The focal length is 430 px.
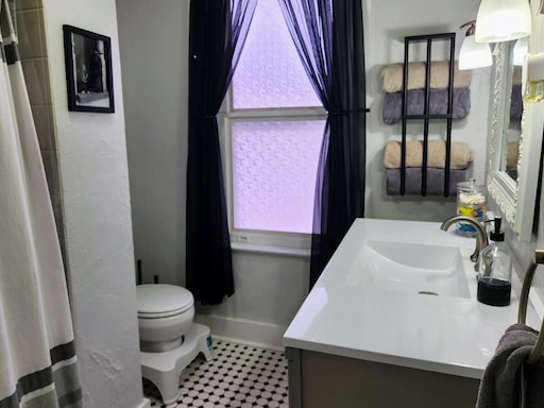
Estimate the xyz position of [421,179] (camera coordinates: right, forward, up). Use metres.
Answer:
(0.72, 2.11, 0.12)

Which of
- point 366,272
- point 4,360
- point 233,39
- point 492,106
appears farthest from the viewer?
point 233,39

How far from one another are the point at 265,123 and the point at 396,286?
1.24 metres

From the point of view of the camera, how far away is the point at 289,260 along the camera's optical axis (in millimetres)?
2525

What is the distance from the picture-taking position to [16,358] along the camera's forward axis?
43.1 inches

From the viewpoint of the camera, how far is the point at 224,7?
2.30 m

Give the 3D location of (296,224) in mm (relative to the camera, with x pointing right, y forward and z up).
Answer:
(144, 2520, -119)

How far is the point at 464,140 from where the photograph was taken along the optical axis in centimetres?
207

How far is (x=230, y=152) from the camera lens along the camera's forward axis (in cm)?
254

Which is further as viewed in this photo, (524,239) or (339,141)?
(339,141)

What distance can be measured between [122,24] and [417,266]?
86.0 inches

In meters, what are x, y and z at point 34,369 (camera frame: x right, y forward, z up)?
(-0.64, 1.13, -0.44)

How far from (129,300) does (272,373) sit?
39.9 inches

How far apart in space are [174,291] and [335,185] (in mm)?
1050

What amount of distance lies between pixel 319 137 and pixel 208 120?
25.0 inches

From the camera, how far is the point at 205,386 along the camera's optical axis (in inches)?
89.5

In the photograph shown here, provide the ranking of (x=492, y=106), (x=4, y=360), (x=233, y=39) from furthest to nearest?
1. (x=233, y=39)
2. (x=492, y=106)
3. (x=4, y=360)

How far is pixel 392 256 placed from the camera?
1.76m

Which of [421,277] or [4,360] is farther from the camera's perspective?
[421,277]

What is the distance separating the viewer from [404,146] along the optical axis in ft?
6.92

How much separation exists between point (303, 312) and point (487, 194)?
1.27 metres

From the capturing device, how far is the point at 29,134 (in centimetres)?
112

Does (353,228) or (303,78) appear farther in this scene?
(303,78)
